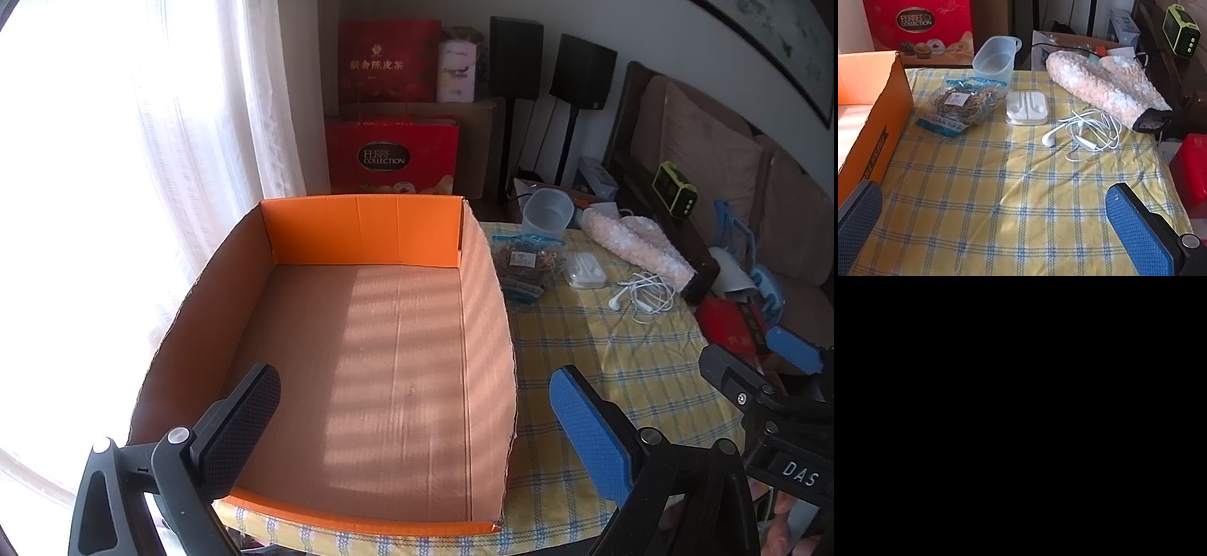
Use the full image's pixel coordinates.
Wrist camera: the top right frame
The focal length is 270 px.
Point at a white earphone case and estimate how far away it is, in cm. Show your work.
Pixel: (1026, 108)
Edge pixels: (1006, 108), (1048, 108)
Span in the image = 1048 - 1006 = 42 px
True span: about 6.0 cm
Distance from the camera = focal length * true span / span in the image = 270 * 6.0 / 42 = 38.6 cm
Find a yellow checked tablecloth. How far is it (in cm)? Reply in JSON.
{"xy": [1001, 208], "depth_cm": 27.0}
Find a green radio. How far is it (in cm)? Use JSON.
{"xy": [1181, 35], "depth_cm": 49.7}
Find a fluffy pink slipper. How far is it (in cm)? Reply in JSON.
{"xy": [1110, 85], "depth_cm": 32.9}
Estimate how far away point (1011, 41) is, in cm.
39.4
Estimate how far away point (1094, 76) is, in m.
0.352
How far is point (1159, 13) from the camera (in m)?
0.780
